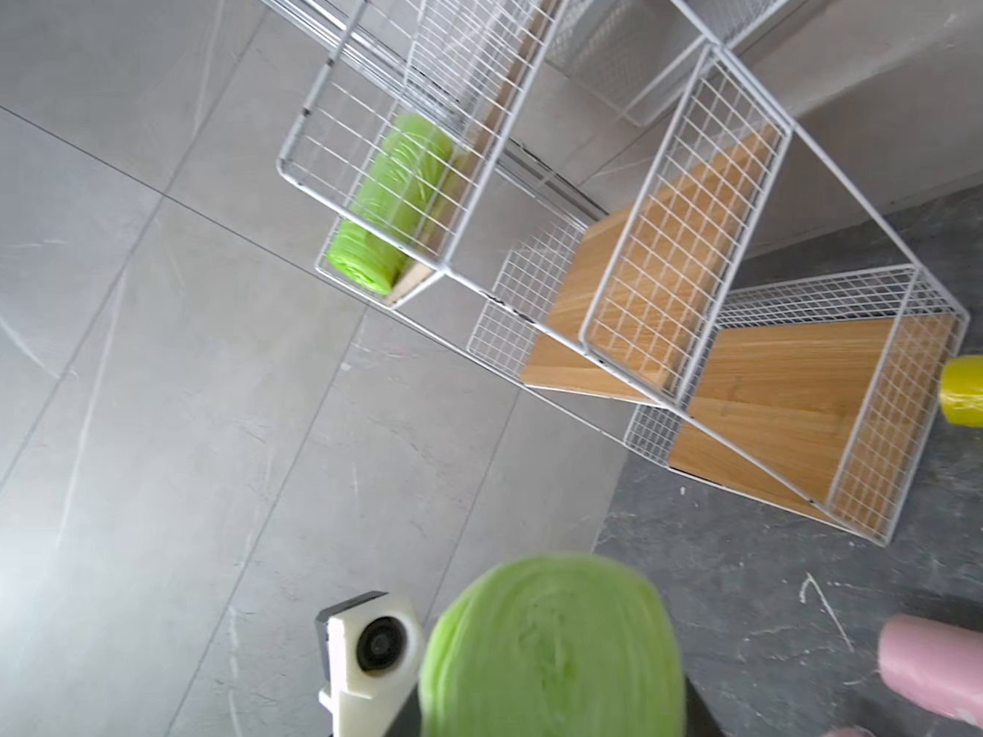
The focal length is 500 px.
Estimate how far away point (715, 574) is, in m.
0.54
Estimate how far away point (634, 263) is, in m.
0.42
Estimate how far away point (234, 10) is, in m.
0.62
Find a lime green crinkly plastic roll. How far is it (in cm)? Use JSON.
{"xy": [551, 670], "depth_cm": 7.3}
